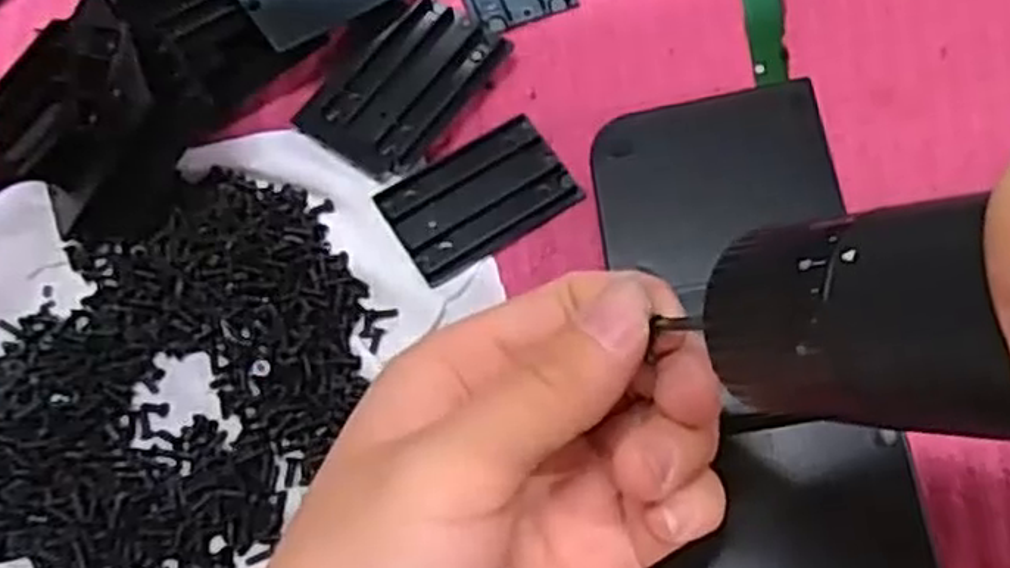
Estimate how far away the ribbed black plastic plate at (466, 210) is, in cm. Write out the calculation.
Endpoints: (401, 243), (556, 154)
Real size ≈ 5.5 cm
Size in the image = √((556 − 401)² + (243 − 154)²) = 179 px
Focal length ≈ 990 px
Depth = focal length × real size ÷ size in the image = 990 × 5.5 ÷ 179 = 30.4 cm
